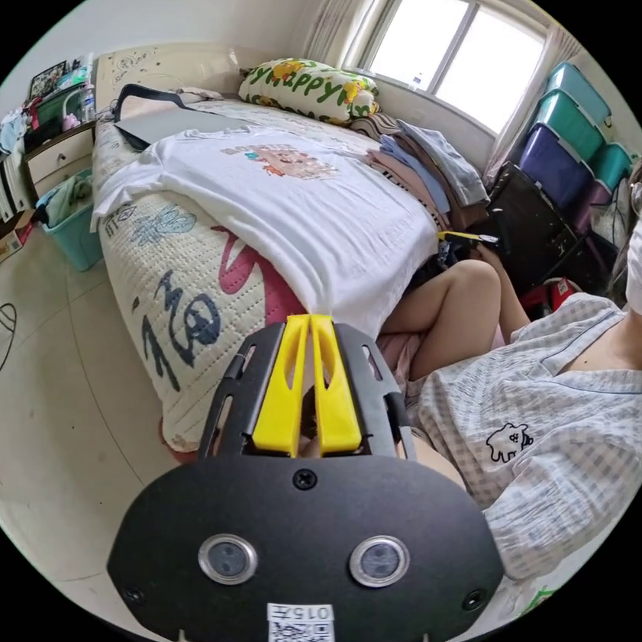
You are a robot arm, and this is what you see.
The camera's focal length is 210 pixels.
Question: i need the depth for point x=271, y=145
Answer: 0.453 m

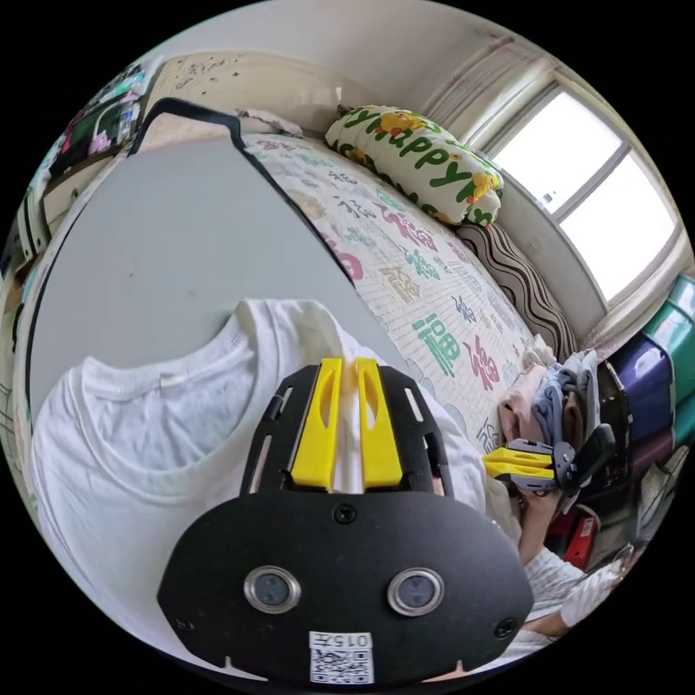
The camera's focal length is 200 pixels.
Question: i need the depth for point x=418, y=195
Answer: 0.847 m

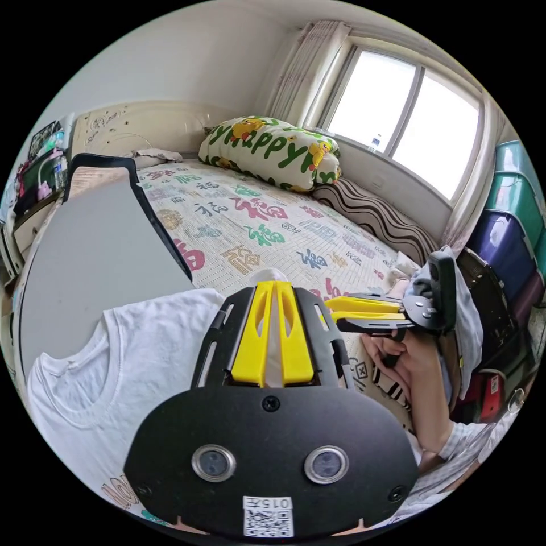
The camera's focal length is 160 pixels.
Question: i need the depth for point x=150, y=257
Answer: 0.278 m

